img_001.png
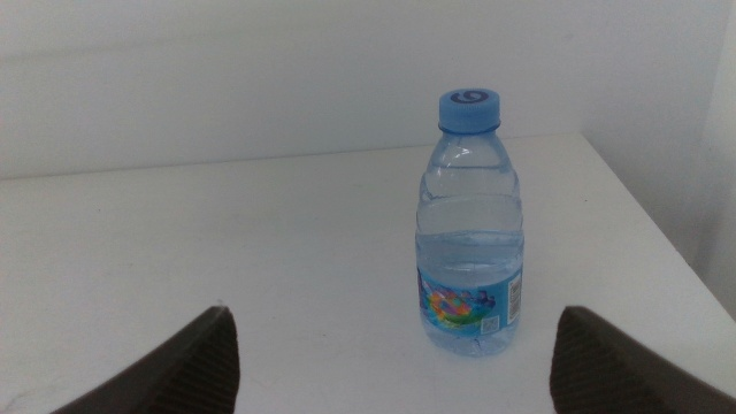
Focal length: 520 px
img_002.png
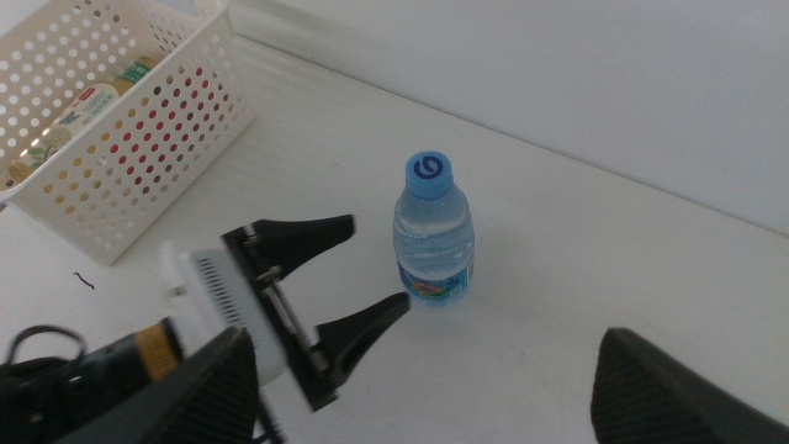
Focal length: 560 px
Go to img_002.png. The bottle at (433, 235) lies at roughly 16 in from the camera.
